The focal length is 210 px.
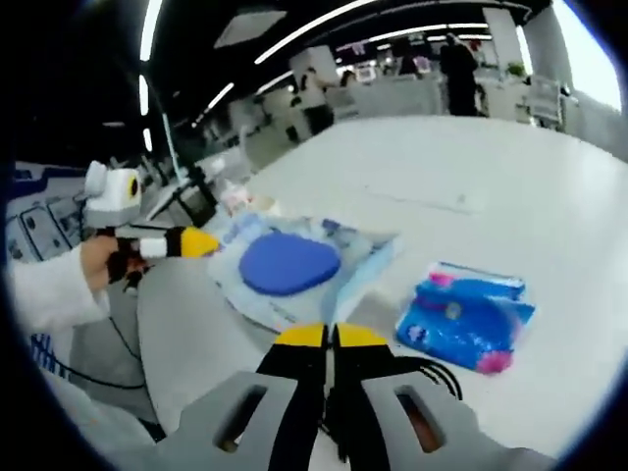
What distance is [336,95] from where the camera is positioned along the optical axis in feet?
8.360

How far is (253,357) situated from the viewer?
8.23 inches

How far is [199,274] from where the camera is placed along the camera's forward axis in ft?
1.265

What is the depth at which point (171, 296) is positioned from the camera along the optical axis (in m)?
0.360

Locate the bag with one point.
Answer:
[348,270]

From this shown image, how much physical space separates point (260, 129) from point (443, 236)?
4655 mm

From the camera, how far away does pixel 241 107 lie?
3.683 meters

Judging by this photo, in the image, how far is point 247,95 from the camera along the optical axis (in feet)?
11.637

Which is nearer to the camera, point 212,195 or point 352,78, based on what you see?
point 212,195

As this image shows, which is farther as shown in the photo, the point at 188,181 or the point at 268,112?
the point at 268,112

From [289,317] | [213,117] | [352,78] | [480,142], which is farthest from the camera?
[213,117]

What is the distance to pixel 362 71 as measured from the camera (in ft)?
8.871

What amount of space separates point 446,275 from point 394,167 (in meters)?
0.301

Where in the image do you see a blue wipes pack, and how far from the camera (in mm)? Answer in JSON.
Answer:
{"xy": [466, 316], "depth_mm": 154}

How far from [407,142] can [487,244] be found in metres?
0.413

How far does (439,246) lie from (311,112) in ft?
11.740

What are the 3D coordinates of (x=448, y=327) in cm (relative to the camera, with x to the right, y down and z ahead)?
(12.0, 9.4, 15.9)

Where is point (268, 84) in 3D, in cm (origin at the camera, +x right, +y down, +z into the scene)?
(-114.5, -298.8, 342.4)

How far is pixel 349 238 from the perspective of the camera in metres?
0.173

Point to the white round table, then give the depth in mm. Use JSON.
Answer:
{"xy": [461, 167], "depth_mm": 352}
